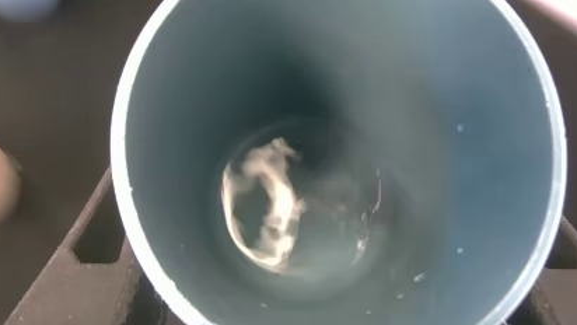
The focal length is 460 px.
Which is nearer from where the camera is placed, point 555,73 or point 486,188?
point 486,188

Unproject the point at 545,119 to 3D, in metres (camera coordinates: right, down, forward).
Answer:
(0.044, -0.007, 0.078)

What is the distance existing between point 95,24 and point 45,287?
30.3 centimetres

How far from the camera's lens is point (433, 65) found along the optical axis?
10.4 cm

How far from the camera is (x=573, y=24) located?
0.42 meters

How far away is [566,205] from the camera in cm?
38.1

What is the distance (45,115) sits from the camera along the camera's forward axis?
1.044 feet

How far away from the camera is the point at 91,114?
12.76 inches

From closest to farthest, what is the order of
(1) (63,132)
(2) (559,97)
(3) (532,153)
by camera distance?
(3) (532,153)
(1) (63,132)
(2) (559,97)

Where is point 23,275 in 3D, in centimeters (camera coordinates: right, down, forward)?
(-17.5, 7.4, 29.6)

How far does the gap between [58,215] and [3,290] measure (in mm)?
57

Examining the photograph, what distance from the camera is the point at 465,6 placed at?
0.09 metres

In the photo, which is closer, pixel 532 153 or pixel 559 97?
pixel 532 153

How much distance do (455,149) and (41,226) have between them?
0.944 ft

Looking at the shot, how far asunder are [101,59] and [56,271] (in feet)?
0.93

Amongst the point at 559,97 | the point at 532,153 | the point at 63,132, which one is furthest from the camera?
the point at 559,97

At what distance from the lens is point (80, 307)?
78mm

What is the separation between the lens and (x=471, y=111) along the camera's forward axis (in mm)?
99

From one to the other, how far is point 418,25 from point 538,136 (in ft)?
0.11

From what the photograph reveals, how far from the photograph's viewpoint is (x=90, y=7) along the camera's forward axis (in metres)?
0.34

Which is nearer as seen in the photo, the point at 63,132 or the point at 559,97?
the point at 63,132

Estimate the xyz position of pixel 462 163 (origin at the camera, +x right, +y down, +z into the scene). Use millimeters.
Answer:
(41, 0, 107)

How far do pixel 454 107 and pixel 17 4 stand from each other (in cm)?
31.4
